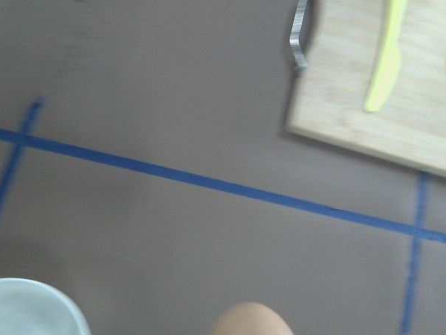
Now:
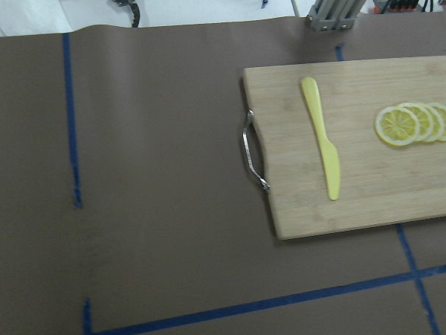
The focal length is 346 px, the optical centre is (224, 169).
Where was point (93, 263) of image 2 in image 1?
[66, 66]
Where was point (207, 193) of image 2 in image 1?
[228, 48]
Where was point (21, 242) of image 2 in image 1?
out of view
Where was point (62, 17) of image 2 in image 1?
out of view
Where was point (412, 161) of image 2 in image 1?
out of view
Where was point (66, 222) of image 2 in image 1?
[52, 10]
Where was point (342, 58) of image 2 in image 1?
out of view
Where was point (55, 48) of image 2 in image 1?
out of view
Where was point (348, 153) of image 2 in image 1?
[406, 71]
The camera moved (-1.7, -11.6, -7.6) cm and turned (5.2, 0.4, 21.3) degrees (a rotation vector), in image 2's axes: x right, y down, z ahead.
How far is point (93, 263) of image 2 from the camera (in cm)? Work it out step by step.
In image 1: (66, 66)
Lens distortion: small
With the camera's turn undone = (66, 66) rotated by (-5.2, -0.4, -21.3) degrees = (45, 162)
Parallax in y = 162 - 263 = -101 px
Pixels from centre = 162 - 169 = -7 px
Depth = (focal length × move down - pixels from centre × move ahead) / parallax = (346 × (-11.6) - (-7) × (-7.6)) / (-101) = (-4013.6 - 53.2) / (-101) = -4066.8 / (-101) = 40.3 cm
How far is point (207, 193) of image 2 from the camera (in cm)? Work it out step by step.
In image 1: (228, 48)
Lens distortion: small
With the camera's turn undone = (228, 48) rotated by (-5.2, -0.4, -21.3) degrees = (188, 89)
Parallax in y = 89 - 193 = -104 px
Pixels from centre = 89 - 169 = -80 px
Depth = (focal length × move down - pixels from centre × move ahead) / parallax = (346 × (-11.6) - (-80) × (-7.6)) / (-104) = (-4013.6 - 608) / (-104) = -4621.6 / (-104) = 44.4 cm
